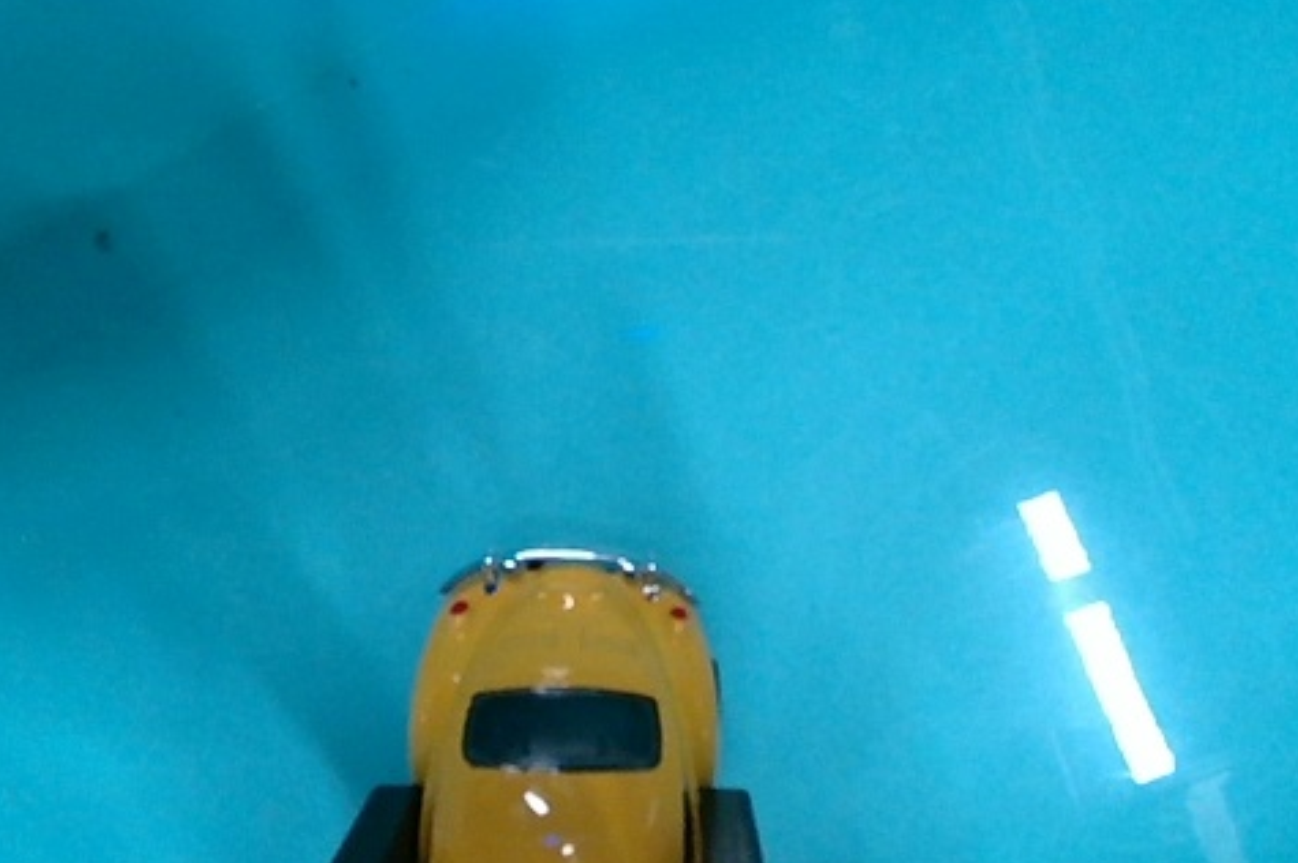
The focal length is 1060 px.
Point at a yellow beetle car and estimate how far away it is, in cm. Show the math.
Position in the image: (564, 714)
Edge pixels: (422, 831), (698, 837)
Size in pixels = √((698 - 422)² + (837 - 831)²) = 276 px
Physical size ≈ 3.8 cm
Distance = focal length · physical size / size in pixels = 1060 · 3.8 / 276 = 14.6 cm
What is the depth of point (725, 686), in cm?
17.5
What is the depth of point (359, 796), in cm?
18.0
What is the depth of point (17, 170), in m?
0.16
